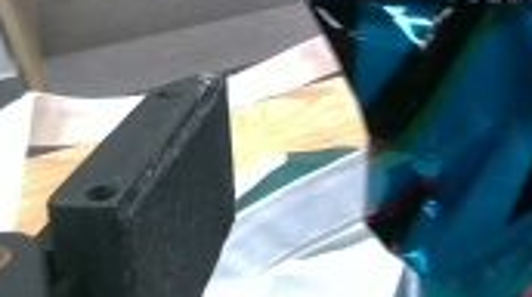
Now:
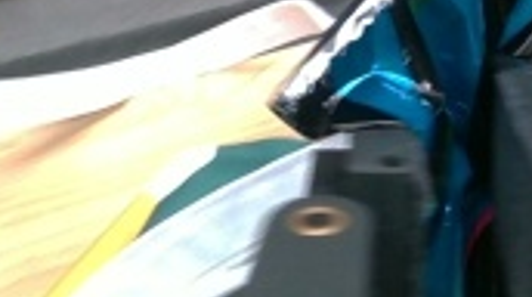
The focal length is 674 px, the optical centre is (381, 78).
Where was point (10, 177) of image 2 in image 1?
hidden
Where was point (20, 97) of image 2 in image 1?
[107, 114]
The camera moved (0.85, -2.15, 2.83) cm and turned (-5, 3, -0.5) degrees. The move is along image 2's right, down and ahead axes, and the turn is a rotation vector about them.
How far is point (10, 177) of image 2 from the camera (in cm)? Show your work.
Same point in image 1: hidden, so can't triangulate
Depth by eye ≈ 31.8 cm
